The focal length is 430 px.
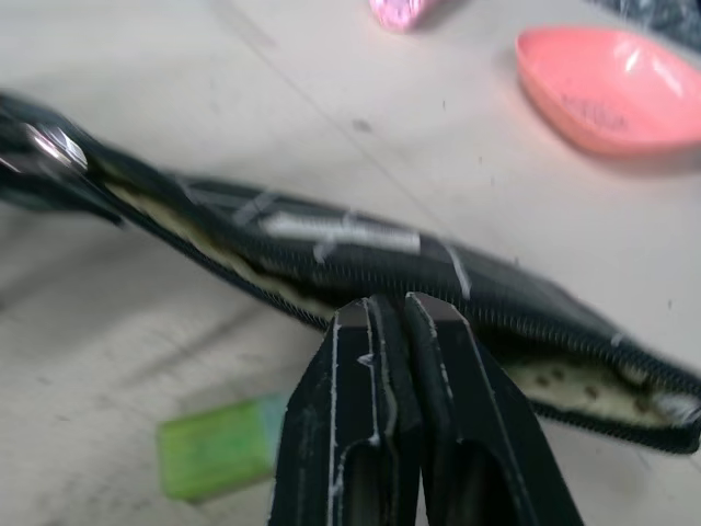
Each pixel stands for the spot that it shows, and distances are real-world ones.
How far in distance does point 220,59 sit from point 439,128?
16.3cm

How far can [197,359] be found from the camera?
0.177 metres

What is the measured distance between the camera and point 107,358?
0.566 feet

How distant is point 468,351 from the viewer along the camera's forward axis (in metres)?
0.068

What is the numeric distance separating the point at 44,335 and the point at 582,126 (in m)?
0.321

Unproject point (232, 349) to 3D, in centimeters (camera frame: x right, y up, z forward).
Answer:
(-4.7, -3.6, 18.2)

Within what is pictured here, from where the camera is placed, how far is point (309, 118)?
0.919ft

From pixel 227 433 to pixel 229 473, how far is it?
0.013 metres

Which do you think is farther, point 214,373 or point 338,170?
point 338,170

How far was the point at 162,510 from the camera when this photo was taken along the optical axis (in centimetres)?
14.5

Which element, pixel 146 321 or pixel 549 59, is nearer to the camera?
pixel 146 321

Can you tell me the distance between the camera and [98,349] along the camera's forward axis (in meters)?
0.174

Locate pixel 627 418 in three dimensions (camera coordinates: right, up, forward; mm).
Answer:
(70, -38, 106)

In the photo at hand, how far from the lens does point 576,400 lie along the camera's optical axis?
0.349 feet

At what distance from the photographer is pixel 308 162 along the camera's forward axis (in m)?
0.256

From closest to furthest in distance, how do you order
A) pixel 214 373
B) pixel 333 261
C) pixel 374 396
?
1. pixel 374 396
2. pixel 333 261
3. pixel 214 373

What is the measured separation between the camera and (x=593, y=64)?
0.339m

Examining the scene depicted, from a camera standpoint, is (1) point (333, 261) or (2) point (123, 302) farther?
(2) point (123, 302)

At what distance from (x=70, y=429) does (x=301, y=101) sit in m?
0.228

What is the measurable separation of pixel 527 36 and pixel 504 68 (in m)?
0.029

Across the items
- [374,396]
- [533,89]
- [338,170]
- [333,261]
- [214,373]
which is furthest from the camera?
[533,89]

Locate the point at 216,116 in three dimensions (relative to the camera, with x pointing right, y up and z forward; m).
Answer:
(-0.080, 0.091, 0.266)

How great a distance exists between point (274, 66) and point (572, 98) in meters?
0.222
